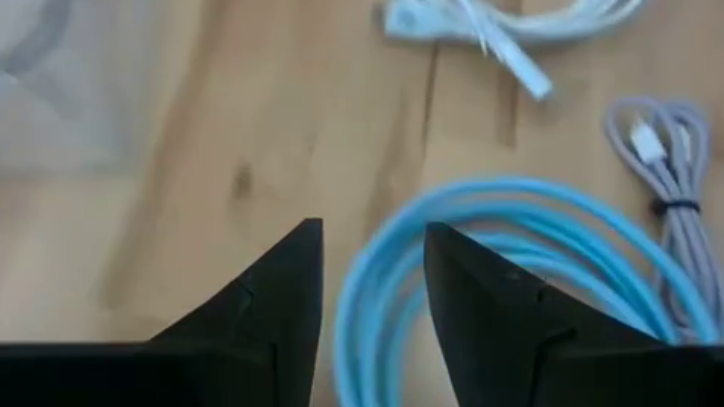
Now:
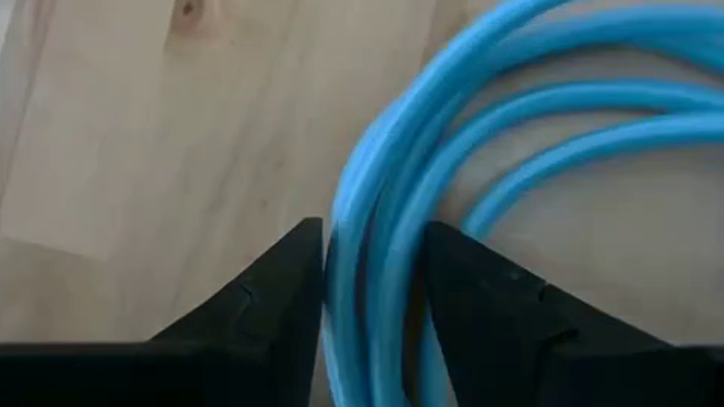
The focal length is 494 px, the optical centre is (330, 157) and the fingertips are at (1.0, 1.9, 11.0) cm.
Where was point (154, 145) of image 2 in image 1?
[220, 255]
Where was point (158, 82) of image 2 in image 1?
[223, 221]
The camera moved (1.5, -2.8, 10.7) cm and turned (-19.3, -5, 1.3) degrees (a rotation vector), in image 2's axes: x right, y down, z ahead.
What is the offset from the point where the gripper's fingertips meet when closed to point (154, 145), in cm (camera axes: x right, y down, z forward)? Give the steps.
In image 1: (220, 255)
Lens distortion: small
Corrected for the turn = (220, 255) rotated by (19.3, 5, -1.3) degrees = (266, 89)
Disparity in x = 266 - 154 = 112 px
Pixels from centre = 266 - 330 = -64 px
Depth = (focal length * move right - pixels from centre * move ahead) / disparity = (494 * 1.5 - (-64) * 10.7) / 112 = (741 - (-684.8)) / 112 = 1425.8 / 112 = 12.7 cm
Right of the camera = (x - centre x) * depth / focal length = (154 - 330) * 12.7 / 494 = -4.5 cm
Down from the camera = (y - centre y) * depth / focal length = (145 - 157) * 12.7 / 494 = -0.3 cm
Offset = (right, down, depth) - fingertips = (-4.5, -0.3, 12.7) - (1.0, 1.9, 11.0) = (-5.5, -2.2, 1.7) cm
Would the fingertips close on that exact spot? no
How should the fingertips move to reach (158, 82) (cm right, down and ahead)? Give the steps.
In image 1: (223, 221)
Lens distortion: small
Corrected for the turn = (223, 221) rotated by (19.3, 5, -1.3) degrees = (266, 55)
Disparity in x = 266 - 158 = 108 px
Pixels from centre = 266 - 330 = -64 px
Depth = (focal length * move right - pixels from centre * move ahead) / disparity = (494 * 1.5 - (-64) * 10.7) / 108 = (741 - (-684.8)) / 108 = 1425.8 / 108 = 13.2 cm
Right of the camera = (x - centre x) * depth / focal length = (158 - 330) * 13.2 / 494 = -4.6 cm
Down from the camera = (y - centre y) * depth / focal length = (82 - 157) * 13.2 / 494 = -2.0 cm
Offset = (right, down, depth) - fingertips = (-4.6, -2.0, 13.2) - (1.0, 1.9, 11.0) = (-5.6, -3.9, 2.2) cm
Would the fingertips close on that exact spot? no
